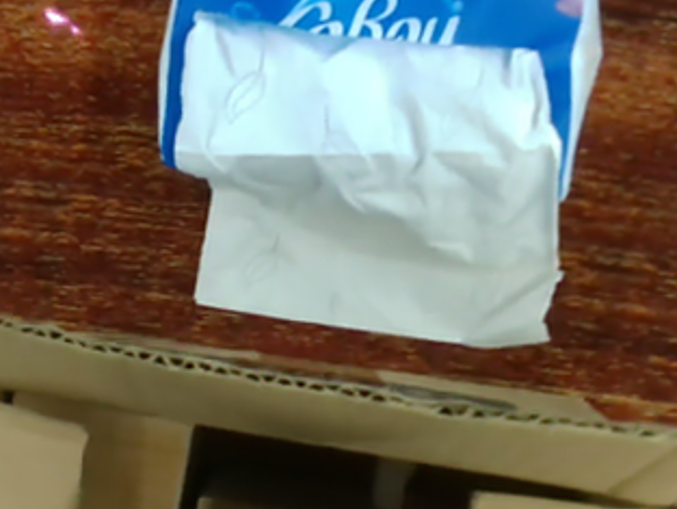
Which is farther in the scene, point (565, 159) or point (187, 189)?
point (187, 189)

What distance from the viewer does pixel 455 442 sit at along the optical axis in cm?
21.9

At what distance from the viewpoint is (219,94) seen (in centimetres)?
34.3

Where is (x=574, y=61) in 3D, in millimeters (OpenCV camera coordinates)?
(79, -65, 348)

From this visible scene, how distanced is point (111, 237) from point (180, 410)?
0.171 metres

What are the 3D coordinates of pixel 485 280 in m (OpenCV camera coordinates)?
(0.055, 0.010, 0.374)

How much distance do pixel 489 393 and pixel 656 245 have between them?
0.282 ft

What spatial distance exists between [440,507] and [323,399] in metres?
0.171

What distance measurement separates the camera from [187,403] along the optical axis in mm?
229

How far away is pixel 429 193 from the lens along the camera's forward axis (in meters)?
0.346

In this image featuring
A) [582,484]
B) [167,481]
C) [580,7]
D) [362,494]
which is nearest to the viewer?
[582,484]

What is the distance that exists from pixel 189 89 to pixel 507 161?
0.111 metres

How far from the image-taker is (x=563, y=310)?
39.0cm

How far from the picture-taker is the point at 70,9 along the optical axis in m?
0.390

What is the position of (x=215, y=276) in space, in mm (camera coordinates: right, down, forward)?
(-49, 9, 389)

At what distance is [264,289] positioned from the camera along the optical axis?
0.388 m

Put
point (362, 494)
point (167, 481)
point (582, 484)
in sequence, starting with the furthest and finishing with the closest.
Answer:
point (362, 494), point (167, 481), point (582, 484)

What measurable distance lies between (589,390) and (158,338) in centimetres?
17.0

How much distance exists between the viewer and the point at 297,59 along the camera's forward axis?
0.341 m

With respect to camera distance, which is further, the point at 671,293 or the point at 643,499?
the point at 671,293

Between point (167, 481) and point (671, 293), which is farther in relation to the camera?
point (671, 293)

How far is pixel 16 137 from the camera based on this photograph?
39.0 cm

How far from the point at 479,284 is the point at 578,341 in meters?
0.047
